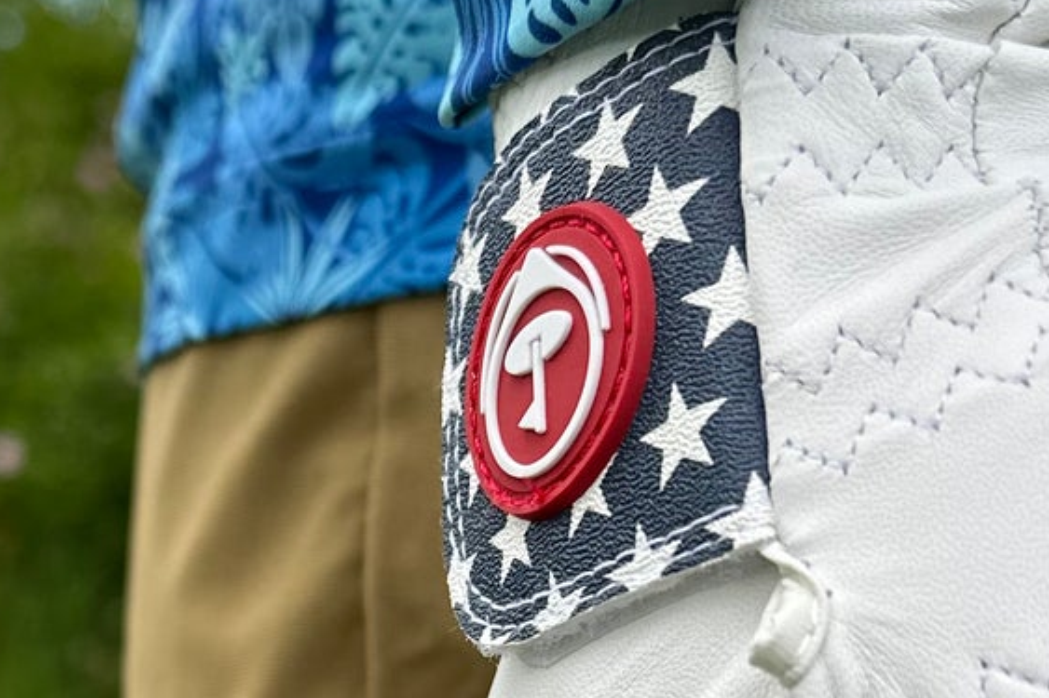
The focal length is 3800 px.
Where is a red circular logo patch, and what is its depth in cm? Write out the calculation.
Location: (558, 356)
Opposite edges: (520, 509), (597, 201)
Apparent span = √((597 − 520)² + (509 − 201)²) = 317 px
Real span ≈ 3.0 cm
Distance from the camera = focal length × real span / apparent span = 3800 × 3.0 / 317 = 36.0 cm
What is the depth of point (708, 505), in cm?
34.6
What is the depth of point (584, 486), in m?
0.356
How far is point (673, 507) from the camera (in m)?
0.349
